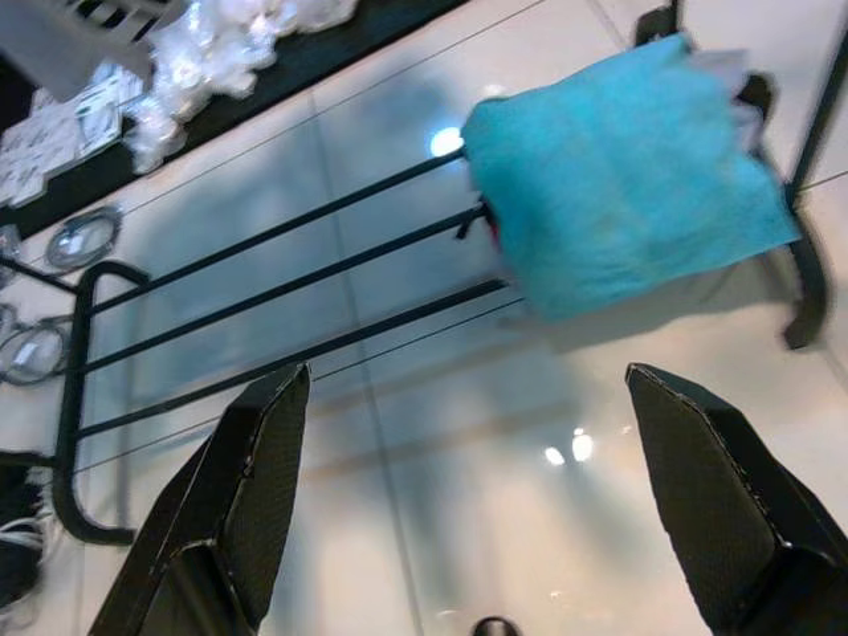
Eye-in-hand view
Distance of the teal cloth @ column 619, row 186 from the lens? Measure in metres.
Around 0.567 meters.
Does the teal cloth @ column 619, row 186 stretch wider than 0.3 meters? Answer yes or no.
No.
